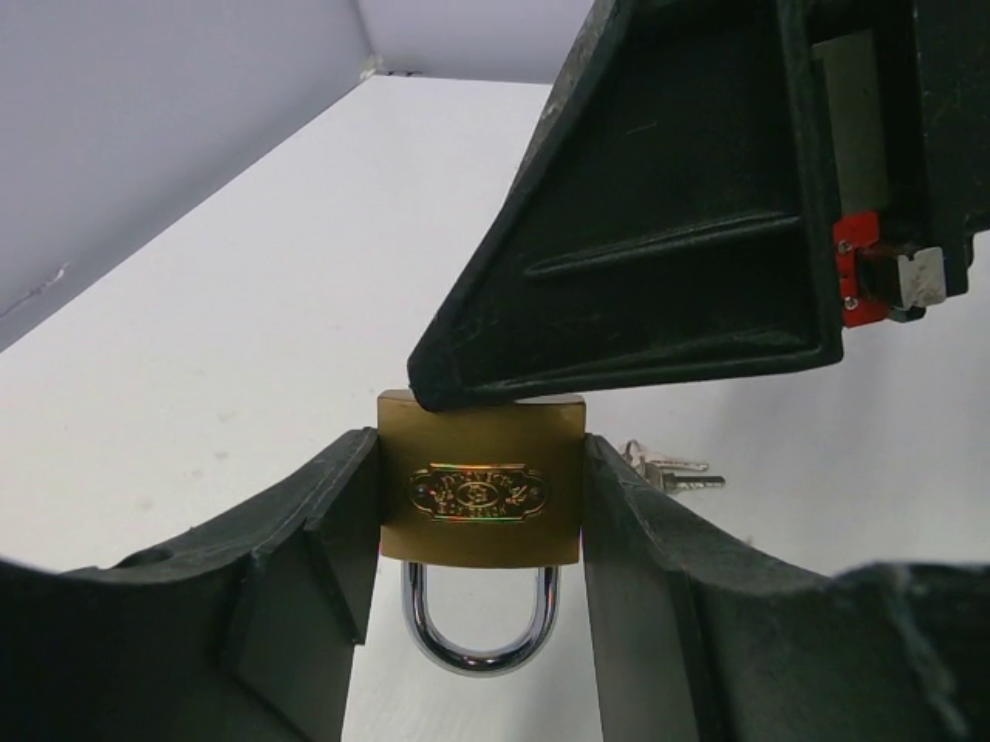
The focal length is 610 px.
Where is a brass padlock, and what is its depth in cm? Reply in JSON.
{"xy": [483, 483], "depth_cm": 13.4}
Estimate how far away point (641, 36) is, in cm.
9.6
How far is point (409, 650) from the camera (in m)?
0.258
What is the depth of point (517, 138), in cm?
54.1
